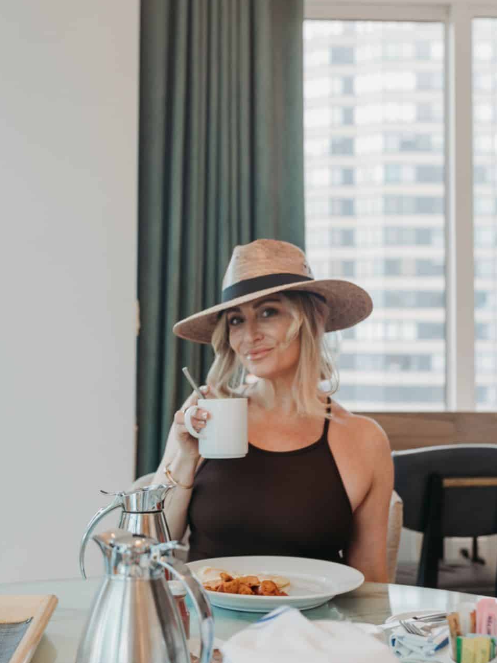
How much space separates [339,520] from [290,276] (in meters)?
0.48

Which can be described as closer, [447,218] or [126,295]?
[126,295]

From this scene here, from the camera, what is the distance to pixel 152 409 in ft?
9.70

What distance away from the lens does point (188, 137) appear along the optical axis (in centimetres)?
302

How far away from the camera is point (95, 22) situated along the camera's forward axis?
290 cm

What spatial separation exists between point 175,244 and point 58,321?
418mm

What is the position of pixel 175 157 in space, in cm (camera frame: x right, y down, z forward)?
(-22, -53, 298)

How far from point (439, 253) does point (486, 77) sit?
64 cm

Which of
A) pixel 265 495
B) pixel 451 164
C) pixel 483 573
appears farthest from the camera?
pixel 451 164

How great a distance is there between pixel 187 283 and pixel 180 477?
1.21m

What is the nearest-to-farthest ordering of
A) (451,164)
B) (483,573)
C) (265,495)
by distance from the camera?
(265,495), (483,573), (451,164)

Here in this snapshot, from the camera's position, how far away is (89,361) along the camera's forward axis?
9.49ft

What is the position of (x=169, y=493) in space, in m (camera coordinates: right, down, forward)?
(-0.15, 0.30, 1.86)

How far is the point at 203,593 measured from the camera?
0.90 meters

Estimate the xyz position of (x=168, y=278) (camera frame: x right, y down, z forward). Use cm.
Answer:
(-24, -16, 298)

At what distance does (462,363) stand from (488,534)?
37.6 inches

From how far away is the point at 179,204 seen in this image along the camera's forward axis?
2981 mm

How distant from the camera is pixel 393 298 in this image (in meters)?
3.44

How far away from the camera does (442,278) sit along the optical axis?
11.3 feet

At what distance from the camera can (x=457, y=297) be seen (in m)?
3.41

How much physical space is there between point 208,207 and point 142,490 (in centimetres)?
196

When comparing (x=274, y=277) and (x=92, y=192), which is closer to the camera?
(x=274, y=277)

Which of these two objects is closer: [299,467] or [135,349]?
[299,467]
